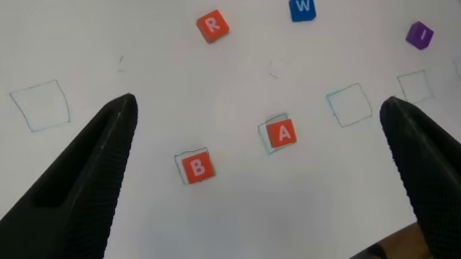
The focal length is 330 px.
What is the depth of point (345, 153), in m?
0.439
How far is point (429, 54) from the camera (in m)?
0.495
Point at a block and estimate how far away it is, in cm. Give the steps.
Pixel: (211, 23)
Edge pixels: (206, 15), (219, 37)
Size in the image = √((219 − 206)² + (37 − 15)²) = 26 px
Actual size ≈ 3.1 cm
Distance = focal length × actual size / size in the image = 330 × 3.1 / 26 = 39.3 cm
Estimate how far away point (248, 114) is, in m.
0.412
